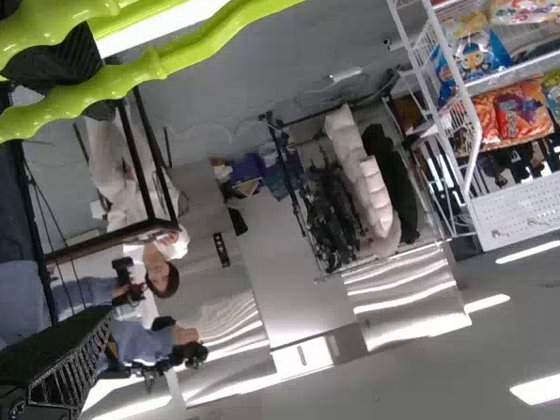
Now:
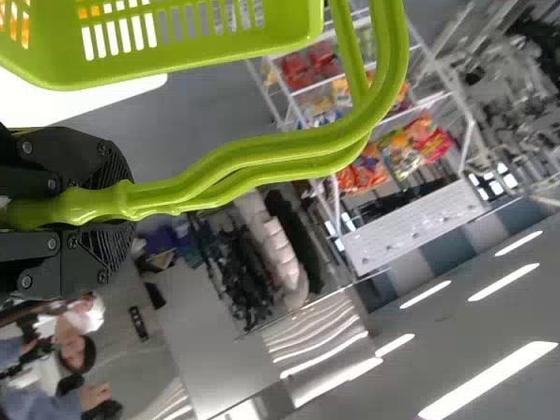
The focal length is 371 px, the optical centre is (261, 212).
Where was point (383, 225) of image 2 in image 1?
[530, 192]
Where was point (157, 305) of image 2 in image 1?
[239, 232]
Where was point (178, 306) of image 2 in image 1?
[261, 235]
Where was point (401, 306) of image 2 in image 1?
[497, 261]
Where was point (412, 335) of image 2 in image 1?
[508, 297]
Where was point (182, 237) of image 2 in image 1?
[269, 166]
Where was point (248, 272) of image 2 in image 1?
[336, 213]
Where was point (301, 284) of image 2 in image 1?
[393, 233]
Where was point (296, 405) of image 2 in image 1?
[370, 349]
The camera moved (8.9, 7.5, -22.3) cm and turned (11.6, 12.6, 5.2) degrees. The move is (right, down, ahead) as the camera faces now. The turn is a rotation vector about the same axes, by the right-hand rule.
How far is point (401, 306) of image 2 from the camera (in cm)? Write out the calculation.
Same point in image 1: (497, 261)
Lens distortion: small
With the camera's turn undone = (497, 261) rotated by (-11.6, -12.6, -5.2) degrees = (408, 314)
Disparity in y = 314 - 306 = 8 px, too small to triangulate
Depth: about 748.8 cm
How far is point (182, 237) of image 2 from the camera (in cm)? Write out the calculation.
Same point in image 1: (269, 166)
Lens distortion: small
With the camera's turn undone = (269, 166) rotated by (-11.6, -12.6, -5.2) degrees = (186, 245)
Disparity in y = 245 - 237 = 8 px, too small to triangulate
Depth: about 437.1 cm
